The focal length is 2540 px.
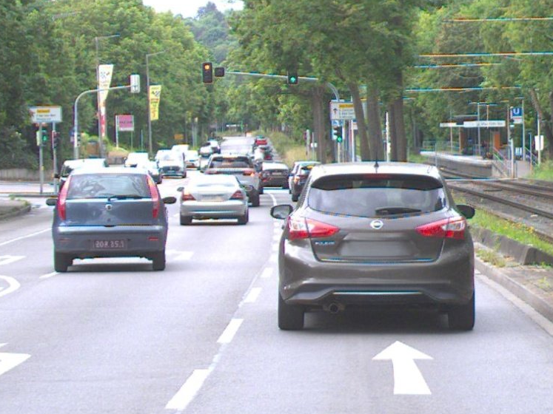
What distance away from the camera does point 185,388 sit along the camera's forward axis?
17232 millimetres

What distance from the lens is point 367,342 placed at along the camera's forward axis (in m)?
21.2

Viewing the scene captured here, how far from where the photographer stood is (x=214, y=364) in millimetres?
19424

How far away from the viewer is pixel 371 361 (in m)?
19.4

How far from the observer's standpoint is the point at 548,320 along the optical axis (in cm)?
2414

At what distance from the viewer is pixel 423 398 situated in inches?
645
